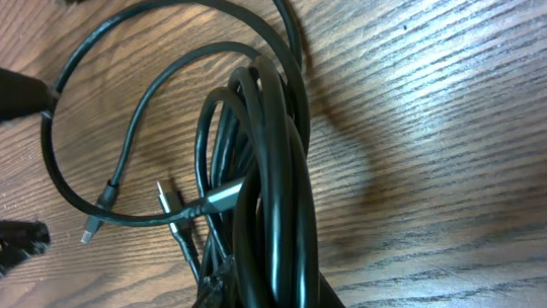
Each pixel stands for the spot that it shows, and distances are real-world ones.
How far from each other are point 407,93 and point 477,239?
0.053 m

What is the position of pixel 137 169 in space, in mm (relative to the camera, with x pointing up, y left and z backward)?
(-9, 78, -188)

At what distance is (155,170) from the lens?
0.181 metres

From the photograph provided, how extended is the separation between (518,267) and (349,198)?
5.7cm

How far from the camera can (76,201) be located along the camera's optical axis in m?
0.203

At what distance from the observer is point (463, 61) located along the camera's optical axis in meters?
0.102

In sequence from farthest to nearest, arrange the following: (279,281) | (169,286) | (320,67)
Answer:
1. (169,286)
2. (320,67)
3. (279,281)

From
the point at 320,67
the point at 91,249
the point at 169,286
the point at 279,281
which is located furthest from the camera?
the point at 91,249

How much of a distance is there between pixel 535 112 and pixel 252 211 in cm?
8.7

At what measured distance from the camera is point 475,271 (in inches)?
4.24

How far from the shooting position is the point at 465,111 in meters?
0.103

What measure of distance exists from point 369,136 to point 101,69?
160 mm

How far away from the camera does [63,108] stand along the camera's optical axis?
21.9 centimetres

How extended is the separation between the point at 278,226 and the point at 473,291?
0.282 feet

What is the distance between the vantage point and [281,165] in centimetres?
6.9

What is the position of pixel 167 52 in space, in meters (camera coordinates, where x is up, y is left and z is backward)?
(0.051, 0.053, -0.164)

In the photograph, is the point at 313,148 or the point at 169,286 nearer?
the point at 313,148

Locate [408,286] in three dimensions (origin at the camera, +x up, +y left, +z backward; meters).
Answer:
(-0.048, -0.050, -0.120)

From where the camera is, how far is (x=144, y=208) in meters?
0.190

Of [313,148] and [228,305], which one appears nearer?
[228,305]

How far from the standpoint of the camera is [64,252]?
24.5cm

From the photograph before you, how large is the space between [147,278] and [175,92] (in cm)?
11.3

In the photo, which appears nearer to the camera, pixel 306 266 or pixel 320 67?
pixel 306 266
